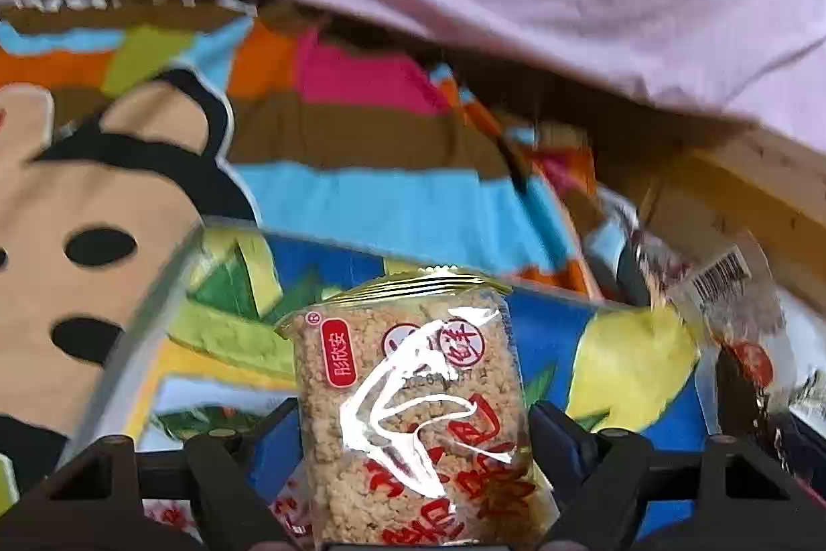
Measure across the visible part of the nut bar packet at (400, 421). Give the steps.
Physical size ~ 6.5 cm
Edges: (303, 439), (523, 400)
Size in pixels = sqrt((523 - 303)**2 + (439 - 400)**2) = 223 px
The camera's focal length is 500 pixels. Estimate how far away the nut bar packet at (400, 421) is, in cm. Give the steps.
Depth = focal length * physical size / size in pixels = 500 * 6.5 / 223 = 14.6 cm
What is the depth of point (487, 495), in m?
0.130
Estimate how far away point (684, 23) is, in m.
0.448
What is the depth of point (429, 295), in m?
0.157
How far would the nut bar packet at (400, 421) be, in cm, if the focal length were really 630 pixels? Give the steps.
Depth = focal length * physical size / size in pixels = 630 * 6.5 / 223 = 18.4 cm
